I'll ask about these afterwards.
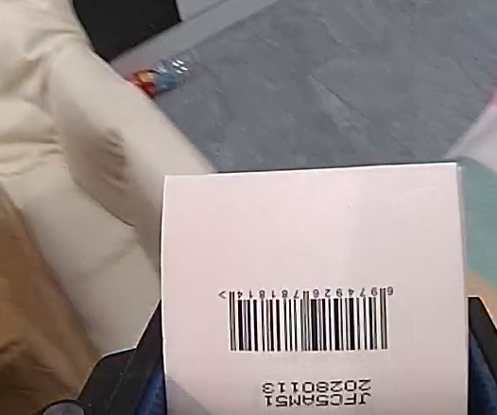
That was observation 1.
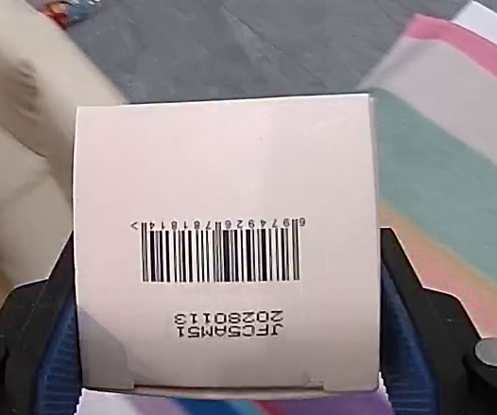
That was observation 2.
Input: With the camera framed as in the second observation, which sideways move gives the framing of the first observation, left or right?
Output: left
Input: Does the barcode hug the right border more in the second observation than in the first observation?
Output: no
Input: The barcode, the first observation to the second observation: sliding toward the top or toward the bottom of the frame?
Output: toward the top
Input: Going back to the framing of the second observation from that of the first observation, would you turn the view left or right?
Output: right
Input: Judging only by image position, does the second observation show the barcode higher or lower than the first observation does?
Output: higher
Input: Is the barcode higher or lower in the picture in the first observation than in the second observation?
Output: lower
